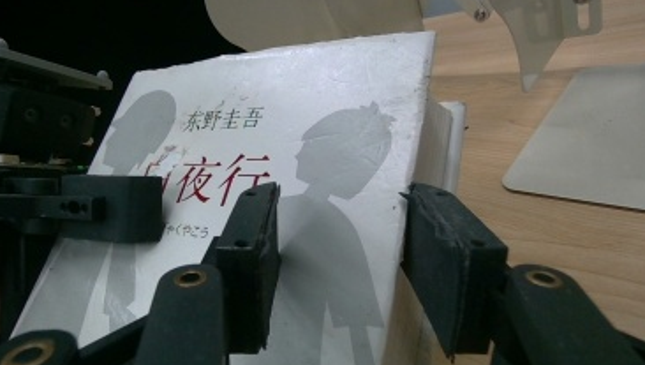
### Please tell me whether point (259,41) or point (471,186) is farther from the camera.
Point (259,41).

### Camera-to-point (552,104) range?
10.2 inches.

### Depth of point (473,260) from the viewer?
2.6 inches.

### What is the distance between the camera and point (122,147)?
6.3 inches.

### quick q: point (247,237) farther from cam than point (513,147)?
No.

